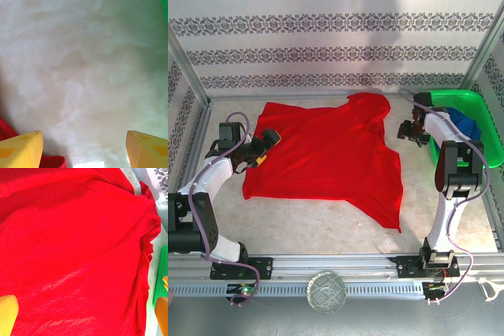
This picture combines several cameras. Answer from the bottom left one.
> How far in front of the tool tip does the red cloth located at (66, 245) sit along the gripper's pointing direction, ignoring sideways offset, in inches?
5.8 inches
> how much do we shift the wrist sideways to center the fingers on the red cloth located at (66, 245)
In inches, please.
1.3 inches left
